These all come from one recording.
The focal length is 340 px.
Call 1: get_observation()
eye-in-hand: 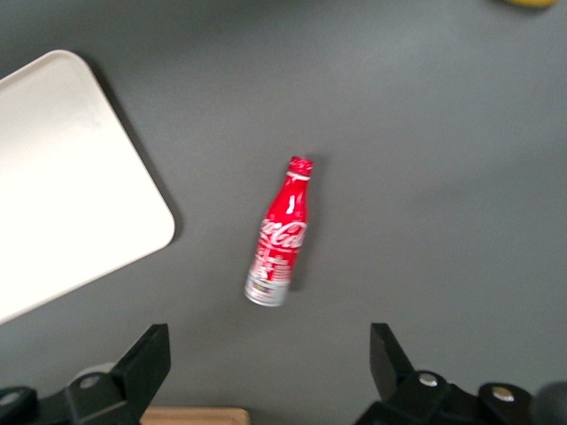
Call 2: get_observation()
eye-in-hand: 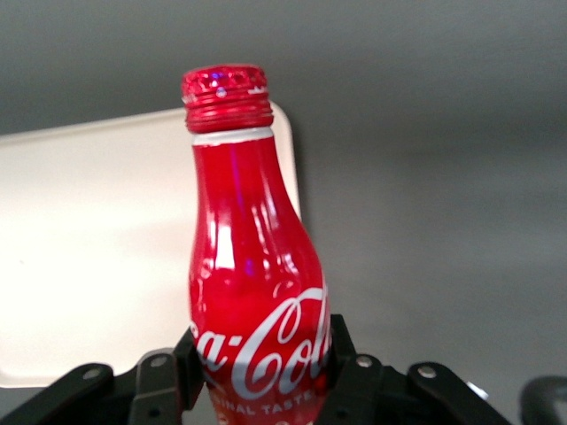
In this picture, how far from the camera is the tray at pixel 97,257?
34.4 cm
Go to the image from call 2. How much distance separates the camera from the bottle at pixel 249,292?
10.9 cm
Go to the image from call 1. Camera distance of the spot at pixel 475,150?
41.2 cm
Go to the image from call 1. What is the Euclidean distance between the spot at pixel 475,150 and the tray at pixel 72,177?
50.7 cm
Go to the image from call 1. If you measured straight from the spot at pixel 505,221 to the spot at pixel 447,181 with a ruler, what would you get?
9.3 cm
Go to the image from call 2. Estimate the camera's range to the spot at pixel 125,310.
33.9 cm
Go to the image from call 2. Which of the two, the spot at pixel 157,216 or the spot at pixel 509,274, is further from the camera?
the spot at pixel 157,216
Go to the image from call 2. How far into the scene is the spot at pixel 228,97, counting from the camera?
10.3 cm
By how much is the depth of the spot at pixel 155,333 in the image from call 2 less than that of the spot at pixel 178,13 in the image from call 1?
6.2 cm
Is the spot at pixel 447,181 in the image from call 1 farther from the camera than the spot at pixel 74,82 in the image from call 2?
yes
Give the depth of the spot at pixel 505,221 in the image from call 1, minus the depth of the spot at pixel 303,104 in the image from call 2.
12.7 cm
